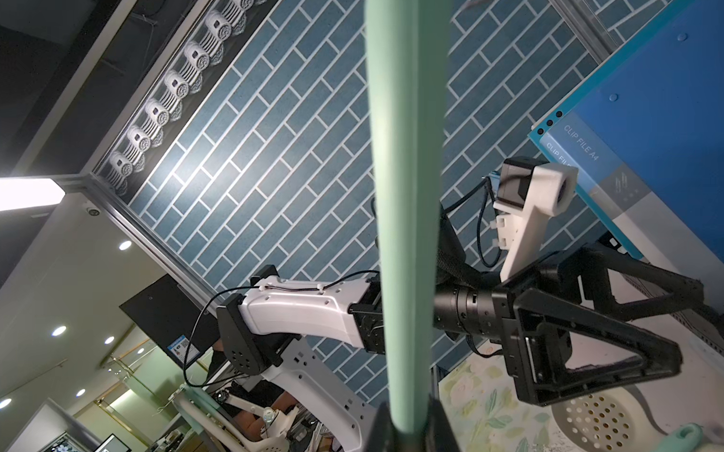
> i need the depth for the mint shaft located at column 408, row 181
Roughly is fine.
It's roughly 5cm from the lens.
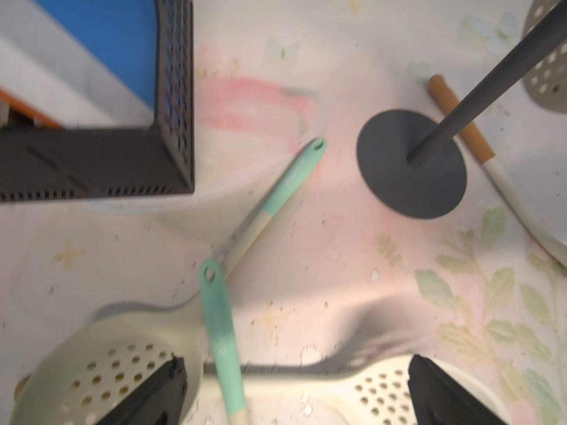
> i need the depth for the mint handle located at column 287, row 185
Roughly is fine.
It's roughly 25cm from the lens.
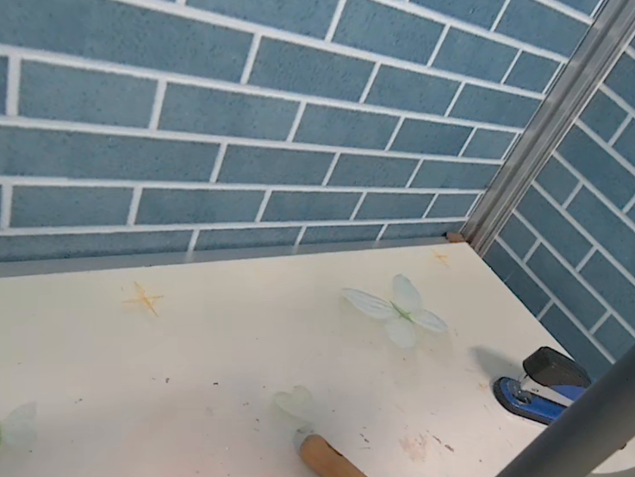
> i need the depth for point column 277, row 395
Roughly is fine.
It's roughly 42cm from the lens.
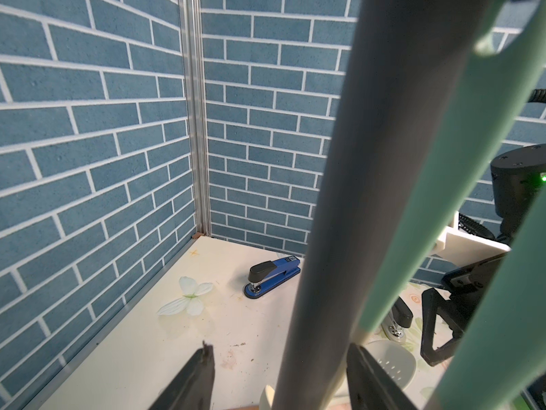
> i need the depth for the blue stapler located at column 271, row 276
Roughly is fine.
It's roughly 52cm from the lens.
